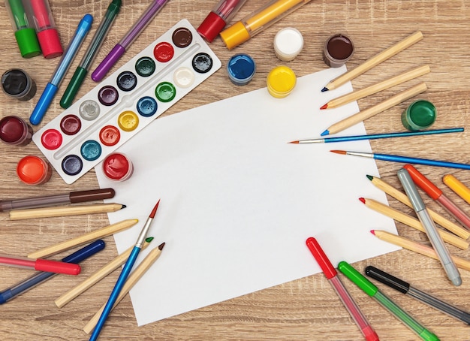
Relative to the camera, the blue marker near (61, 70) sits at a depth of 81.5 cm.
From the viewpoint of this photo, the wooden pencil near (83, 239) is 79.8 cm away.
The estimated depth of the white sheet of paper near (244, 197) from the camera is 81.2 cm.
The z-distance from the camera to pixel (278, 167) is 81.5 cm.
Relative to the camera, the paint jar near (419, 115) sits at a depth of 79.4 cm.
